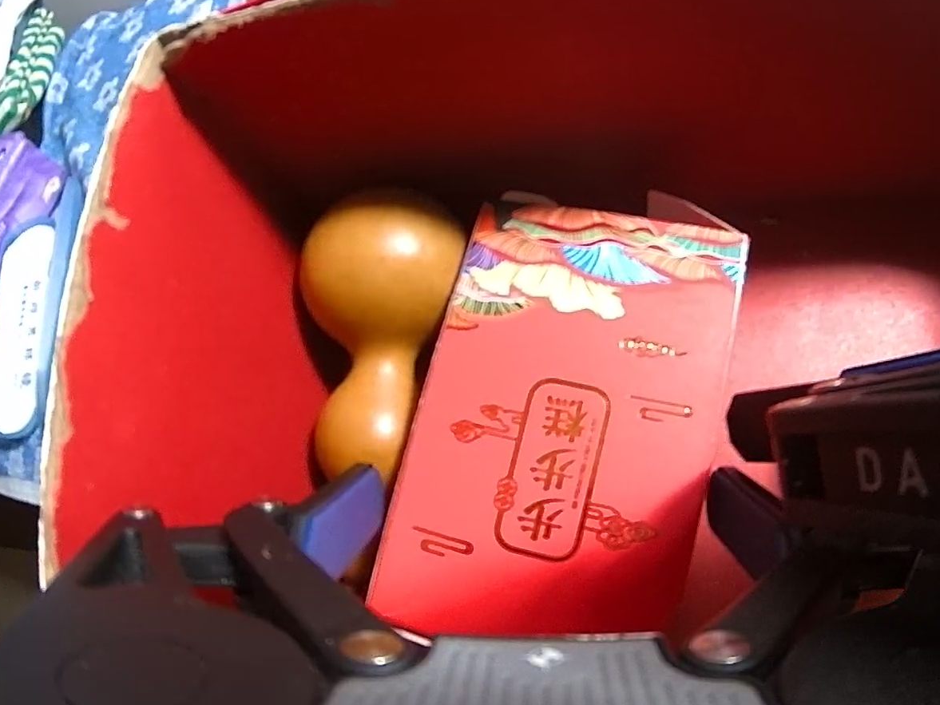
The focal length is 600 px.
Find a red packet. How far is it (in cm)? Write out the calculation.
Pixel: (569, 427)
Edges: (426, 382), (712, 461)
Size in pixels = √((712 - 426)² + (461 - 382)²) = 297 px
Real size ≈ 7.9 cm
Distance from the camera = focal length · real size / size in pixels = 600 · 7.9 / 297 = 16.0 cm
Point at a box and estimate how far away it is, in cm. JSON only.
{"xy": [923, 120], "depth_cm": 15.2}
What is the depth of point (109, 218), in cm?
10.0
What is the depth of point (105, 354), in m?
0.097
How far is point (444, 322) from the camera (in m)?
0.166
